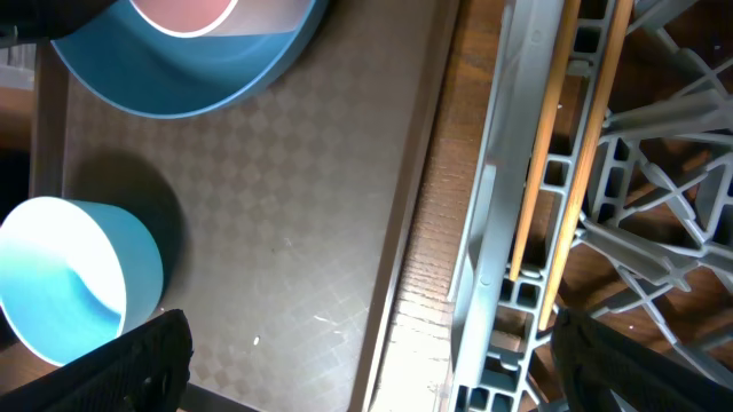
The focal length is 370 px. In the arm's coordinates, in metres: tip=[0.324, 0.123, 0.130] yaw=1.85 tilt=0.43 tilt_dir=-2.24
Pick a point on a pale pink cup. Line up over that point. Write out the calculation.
Pale pink cup: at (197, 23)
Spot straight below the gripper: (423, 243)
Gap right in the image ≈ -0.148 m
Gap up in the image ≈ 0.141 m
Image right, in the arm's axes = (cos(yaw), sin(yaw)) = (cos(1.85), sin(1.85)) = (-0.276, 0.961)
Image up, in the arm's axes = (-sin(yaw), cos(yaw)) = (-0.961, -0.276)
Move = gap right * image right + gap up * image up = -0.148 * (-0.276, 0.961) + 0.141 * (-0.961, -0.276) = (-0.095, -0.181) m
New position = tip + move = (0.324, 0.123) + (-0.095, -0.181) = (0.229, -0.058) m
Length of the move = sqrt((-0.095)^2 + (-0.181)^2) = 0.204 m
Lined up before the move (within 0.02 m)? 0.204 >= 0.02, so no
